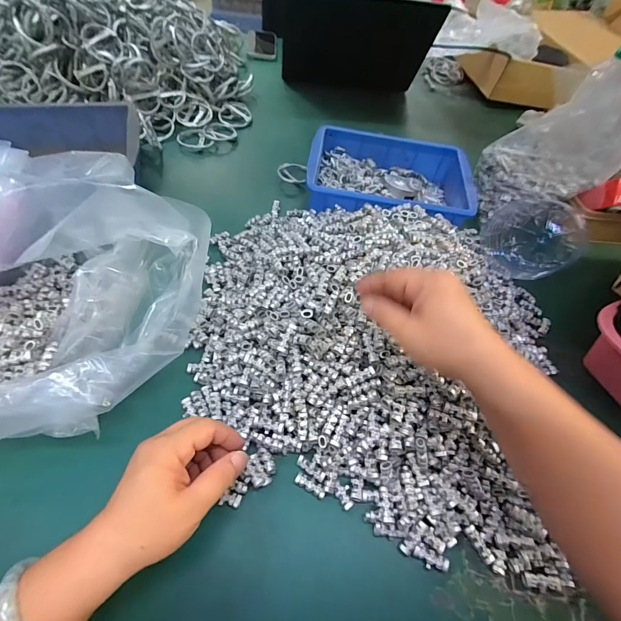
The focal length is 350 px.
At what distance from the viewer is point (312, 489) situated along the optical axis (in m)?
0.322

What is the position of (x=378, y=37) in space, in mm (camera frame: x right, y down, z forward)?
(139, -561, 722)

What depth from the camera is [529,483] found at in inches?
10.16

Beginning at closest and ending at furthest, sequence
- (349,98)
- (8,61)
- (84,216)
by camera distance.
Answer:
(84,216)
(8,61)
(349,98)

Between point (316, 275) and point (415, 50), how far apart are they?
621 mm

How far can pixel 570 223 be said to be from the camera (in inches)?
18.96

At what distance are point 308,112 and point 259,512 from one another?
76.1cm

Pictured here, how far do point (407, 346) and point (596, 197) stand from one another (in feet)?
1.640

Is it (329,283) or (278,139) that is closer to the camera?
(329,283)

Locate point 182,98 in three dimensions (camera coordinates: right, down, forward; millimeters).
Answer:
(-238, -395, 655)

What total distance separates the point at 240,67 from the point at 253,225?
53.5 centimetres

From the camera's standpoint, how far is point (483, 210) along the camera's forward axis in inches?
22.54

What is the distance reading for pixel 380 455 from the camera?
1.037 feet

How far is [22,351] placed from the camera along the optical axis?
1.028ft

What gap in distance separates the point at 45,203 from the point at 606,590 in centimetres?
57.3

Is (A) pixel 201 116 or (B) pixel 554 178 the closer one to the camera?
(B) pixel 554 178

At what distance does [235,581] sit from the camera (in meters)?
0.278

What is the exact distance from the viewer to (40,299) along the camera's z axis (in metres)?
0.381

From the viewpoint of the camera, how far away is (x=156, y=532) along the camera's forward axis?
0.738 feet

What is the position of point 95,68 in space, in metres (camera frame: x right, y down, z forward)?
(-0.373, -0.420, 0.611)

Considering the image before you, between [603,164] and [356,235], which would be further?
[603,164]

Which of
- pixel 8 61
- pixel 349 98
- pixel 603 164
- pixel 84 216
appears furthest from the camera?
pixel 349 98

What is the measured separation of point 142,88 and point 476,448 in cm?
75.3
